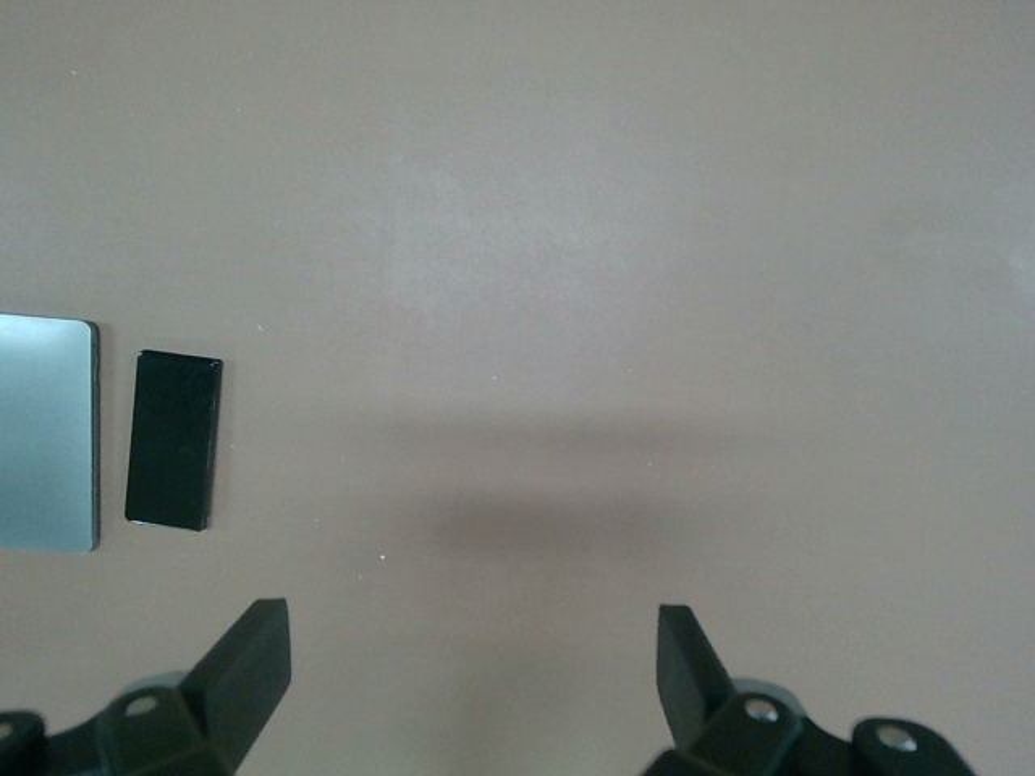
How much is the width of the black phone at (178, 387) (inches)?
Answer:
3.0 in or so.
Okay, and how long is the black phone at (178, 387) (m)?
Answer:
0.155 m, roughly.
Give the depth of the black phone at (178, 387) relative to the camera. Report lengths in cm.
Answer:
54.9 cm from the camera.
